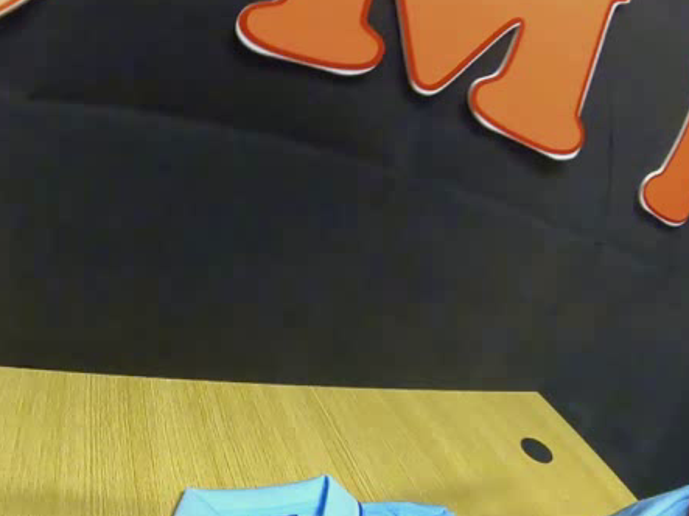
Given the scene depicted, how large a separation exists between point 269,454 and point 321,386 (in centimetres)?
14.6

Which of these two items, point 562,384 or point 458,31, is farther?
point 562,384

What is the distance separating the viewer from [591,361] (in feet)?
2.479

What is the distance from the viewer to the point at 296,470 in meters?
0.436

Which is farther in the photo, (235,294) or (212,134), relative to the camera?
(235,294)

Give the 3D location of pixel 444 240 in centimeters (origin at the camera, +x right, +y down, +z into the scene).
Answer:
(10.4, -2.3, 51.2)

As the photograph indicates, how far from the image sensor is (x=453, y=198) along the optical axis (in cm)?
49.0

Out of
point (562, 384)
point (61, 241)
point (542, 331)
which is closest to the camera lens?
point (61, 241)

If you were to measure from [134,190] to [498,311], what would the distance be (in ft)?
1.473

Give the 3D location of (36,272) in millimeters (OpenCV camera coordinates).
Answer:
(-266, 6, 376)

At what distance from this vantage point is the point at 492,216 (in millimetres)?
519

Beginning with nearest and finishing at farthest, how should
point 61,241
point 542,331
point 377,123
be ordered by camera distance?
point 61,241 → point 377,123 → point 542,331

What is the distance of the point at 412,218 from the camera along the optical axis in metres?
0.485

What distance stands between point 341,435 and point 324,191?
0.961 ft

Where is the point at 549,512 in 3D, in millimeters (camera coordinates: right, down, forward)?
(266, 312, 484)

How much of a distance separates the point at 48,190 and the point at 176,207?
10.8cm

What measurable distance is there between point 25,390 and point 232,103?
14.48 inches

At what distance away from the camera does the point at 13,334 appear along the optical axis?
400 mm

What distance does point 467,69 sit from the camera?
42.0 centimetres

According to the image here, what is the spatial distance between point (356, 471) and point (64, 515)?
28.8 centimetres

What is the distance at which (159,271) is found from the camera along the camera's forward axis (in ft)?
1.383

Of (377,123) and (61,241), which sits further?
(377,123)

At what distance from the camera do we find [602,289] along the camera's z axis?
2.151 feet
